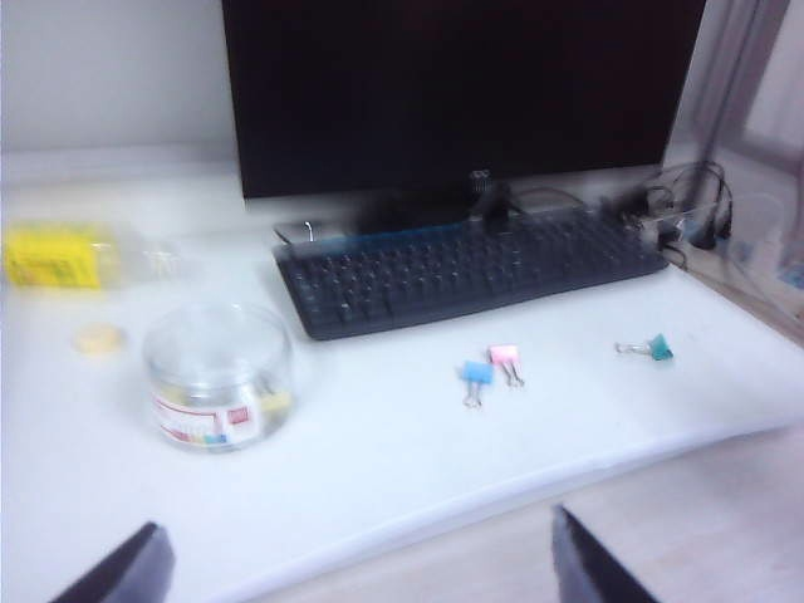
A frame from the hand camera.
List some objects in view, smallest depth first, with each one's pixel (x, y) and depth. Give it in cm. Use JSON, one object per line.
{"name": "clear plastic jar", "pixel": [220, 376], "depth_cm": 40.3}
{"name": "beige bottle cap", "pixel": [96, 338], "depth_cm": 48.0}
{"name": "blue binder clip", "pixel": [476, 374], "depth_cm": 49.1}
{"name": "pink binder clip", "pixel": [506, 357], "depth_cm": 51.6}
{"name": "plastic bottle", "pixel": [59, 254], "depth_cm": 53.2}
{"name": "blue binder clip", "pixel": [657, 347], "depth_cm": 54.4}
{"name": "black computer monitor", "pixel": [329, 96], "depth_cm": 56.2}
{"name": "black keyboard", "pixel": [363, 284], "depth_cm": 56.6}
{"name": "black cable", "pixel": [705, 238], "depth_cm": 81.8}
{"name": "black cable", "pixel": [711, 167], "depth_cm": 88.4}

